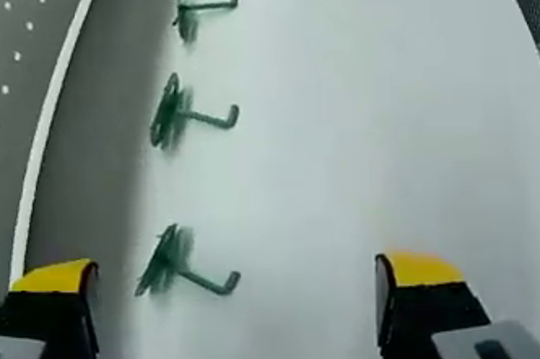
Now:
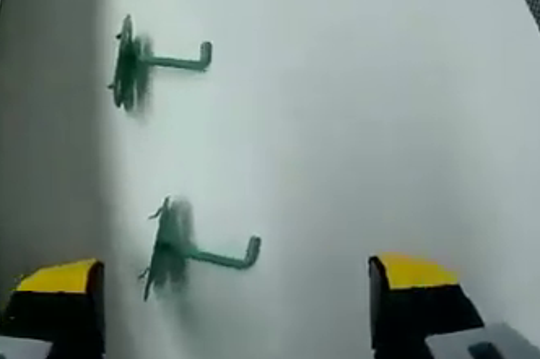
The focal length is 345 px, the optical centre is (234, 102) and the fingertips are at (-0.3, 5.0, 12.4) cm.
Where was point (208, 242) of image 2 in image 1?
[199, 266]
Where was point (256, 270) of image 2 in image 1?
[234, 297]
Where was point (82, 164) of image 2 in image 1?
[118, 185]
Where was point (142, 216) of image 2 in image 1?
[154, 235]
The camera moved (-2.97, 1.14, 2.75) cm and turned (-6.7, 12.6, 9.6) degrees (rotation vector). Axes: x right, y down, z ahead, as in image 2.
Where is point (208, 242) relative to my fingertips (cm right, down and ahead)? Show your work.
In image 1: (199, 266)
Lens distortion: noticeable, but triangulation still works here
With the camera's turn undone = (199, 266) rotated by (6.7, -12.6, -9.6) degrees = (148, 234)
Parallax in x = 148 - 208 = -60 px
Pixels from centre = 148 - 234 = -86 px
Depth = (focal length * move right - pixels from centre * move ahead) / parallax = (345 * (-2.97) - (-86) * 2.75) / (-60) = (-1024.65 - (-236.5)) / (-60) = -788.15 / (-60) = 13.1 cm
Right of the camera ~ -1.1 cm
Down from the camera ~ 5.7 cm
From the fingertips = (right, down, depth) - fingertips = (-1.1, 5.7, 13.1) - (-0.3, 5.0, 12.4) = (-0.8, 0.7, 0.7) cm
Would closing now pinch that exact spot? maybe
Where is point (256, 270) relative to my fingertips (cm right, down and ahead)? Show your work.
In image 1: (234, 297)
Lens distortion: noticeable, but triangulation still works here
With the camera's turn undone = (234, 297) rotated by (6.7, -12.6, -9.6) degrees = (188, 253)
Parallax in x = 188 - 256 = -68 px
Pixels from centre = 188 - 234 = -46 px
Depth = (focal length * move right - pixels from centre * move ahead) / parallax = (345 * (-2.97) - (-46) * 2.75) / (-68) = (-1024.65 - (-126.5)) / (-68) = -898.15 / (-68) = 13.2 cm
Right of the camera ~ 0.9 cm
Down from the camera ~ 7.1 cm
From the fingertips = (right, down, depth) - fingertips = (0.9, 7.1, 13.2) - (-0.3, 5.0, 12.4) = (1.2, 2.1, 0.8) cm
Would closing now pinch that exact spot? no
